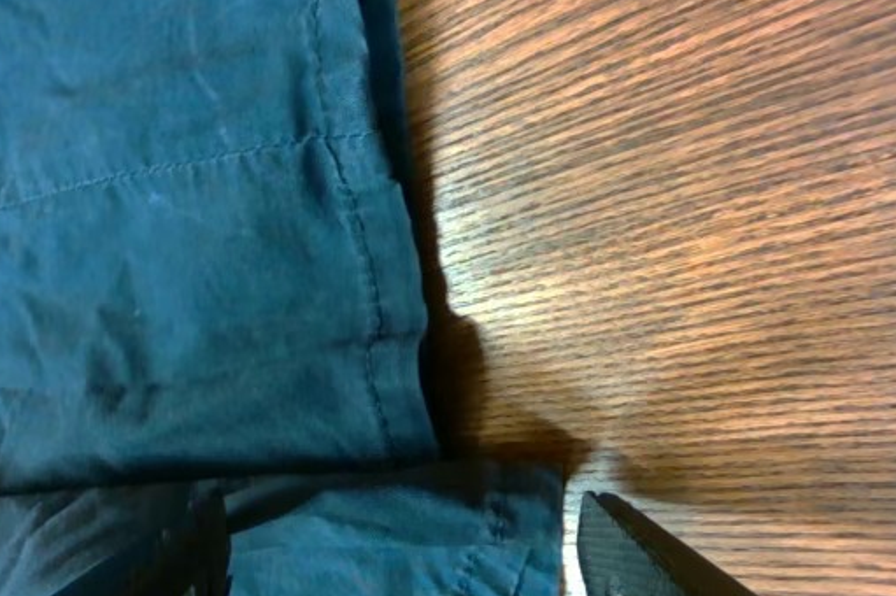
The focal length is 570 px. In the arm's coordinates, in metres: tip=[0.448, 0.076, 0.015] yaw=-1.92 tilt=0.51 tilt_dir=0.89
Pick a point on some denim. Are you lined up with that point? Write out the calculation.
Denim: pixel (144, 311)
Going straight down, the gripper lands at: (462, 464)
Error right in the image ≈ -0.087 m
Error up in the image ≈ 0.019 m
Image right, in the arm's axes = (cos(yaw), sin(yaw)) = (cos(-1.92), sin(-1.92)) = (-0.342, -0.940)
Image up, in the arm's axes = (-sin(yaw), cos(yaw)) = (0.940, -0.342)
Move = error right · image right + error up · image up = -0.087 · (-0.342, -0.940) + 0.019 · (0.940, -0.342) = (0.048, 0.075) m
Target = tip + move = (0.448, 0.076) + (0.048, 0.075) = (0.496, 0.151) m
Distance to move = √(0.048² + 0.075²) = 0.089 m
Lined up (within 0.02 m)? 0.089 ≥ 0.02, so no
